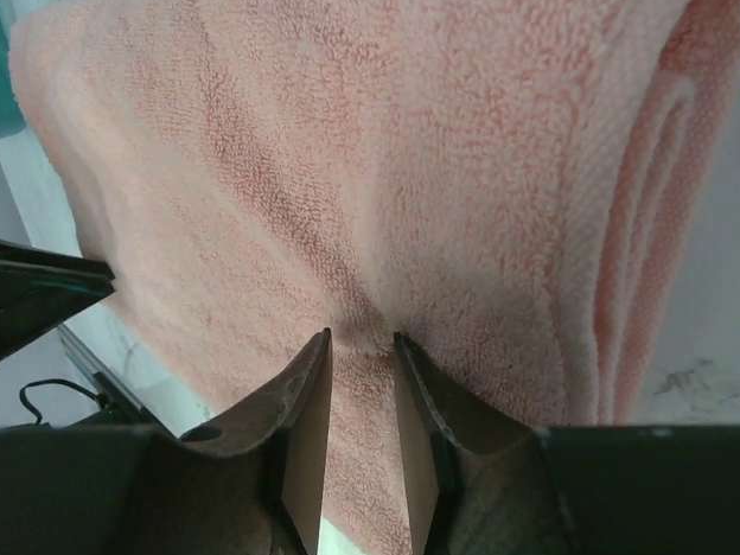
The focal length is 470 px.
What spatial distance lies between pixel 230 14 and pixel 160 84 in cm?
5.4

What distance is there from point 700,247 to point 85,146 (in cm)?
27.7

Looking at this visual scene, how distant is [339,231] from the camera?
0.14m

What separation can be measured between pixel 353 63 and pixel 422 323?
0.07m

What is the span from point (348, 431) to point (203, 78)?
13.7 cm

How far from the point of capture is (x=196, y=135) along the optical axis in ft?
0.56

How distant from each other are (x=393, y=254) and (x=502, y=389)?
0.04 meters

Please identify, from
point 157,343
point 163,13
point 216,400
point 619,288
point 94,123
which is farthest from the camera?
point 157,343

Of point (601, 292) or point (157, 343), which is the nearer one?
point (601, 292)

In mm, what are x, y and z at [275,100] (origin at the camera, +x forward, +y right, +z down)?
(137, -28, -52)

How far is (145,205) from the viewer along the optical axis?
0.23 metres

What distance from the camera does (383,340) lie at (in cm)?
14.7

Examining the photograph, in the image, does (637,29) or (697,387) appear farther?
(697,387)

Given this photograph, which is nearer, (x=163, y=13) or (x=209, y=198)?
(x=163, y=13)

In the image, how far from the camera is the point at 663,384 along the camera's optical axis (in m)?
0.10

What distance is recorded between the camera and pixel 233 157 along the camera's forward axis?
0.16 metres

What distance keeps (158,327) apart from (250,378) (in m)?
0.10

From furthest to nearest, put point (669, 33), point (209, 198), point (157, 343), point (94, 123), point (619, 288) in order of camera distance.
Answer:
point (157, 343) → point (94, 123) → point (209, 198) → point (619, 288) → point (669, 33)

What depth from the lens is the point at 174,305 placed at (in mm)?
253

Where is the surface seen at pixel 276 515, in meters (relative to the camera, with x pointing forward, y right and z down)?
(0.064, -0.013, 0.033)

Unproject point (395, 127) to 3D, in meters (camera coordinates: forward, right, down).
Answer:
(0.111, 0.006, -0.036)

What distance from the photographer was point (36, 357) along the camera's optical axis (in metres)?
0.74

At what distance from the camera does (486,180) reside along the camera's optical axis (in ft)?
0.32
